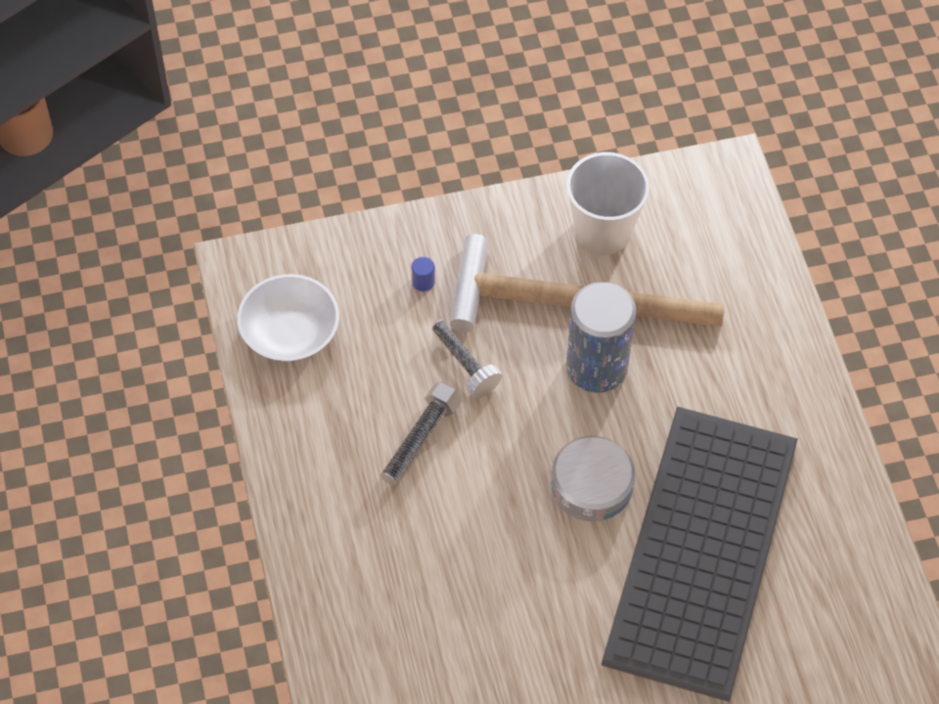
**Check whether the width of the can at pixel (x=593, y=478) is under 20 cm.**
Yes.

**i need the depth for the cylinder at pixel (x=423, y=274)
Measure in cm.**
Depth: 231 cm.

